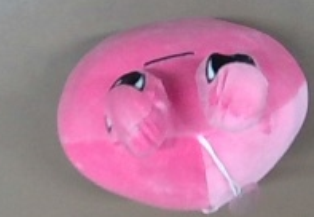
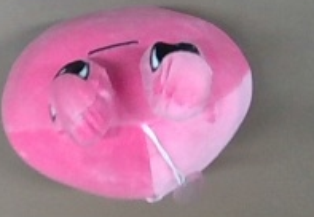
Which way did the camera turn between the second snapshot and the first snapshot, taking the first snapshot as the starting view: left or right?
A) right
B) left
A) right
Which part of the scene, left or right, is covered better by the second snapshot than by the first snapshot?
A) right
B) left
A) right
